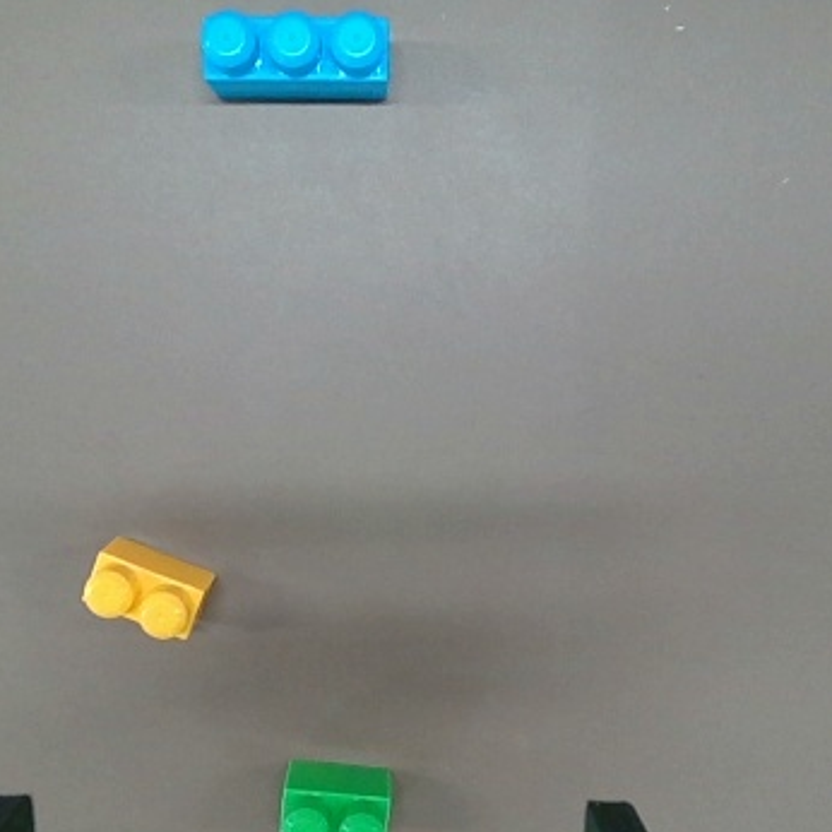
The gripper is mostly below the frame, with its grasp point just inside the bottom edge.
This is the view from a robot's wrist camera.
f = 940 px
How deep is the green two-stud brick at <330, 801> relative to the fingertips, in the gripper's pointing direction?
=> 0.357 meters.
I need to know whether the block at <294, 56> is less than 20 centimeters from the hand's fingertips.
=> Nope.
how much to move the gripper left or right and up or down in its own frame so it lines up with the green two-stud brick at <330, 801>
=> 0.015 meters to the left; 0.160 meters down.
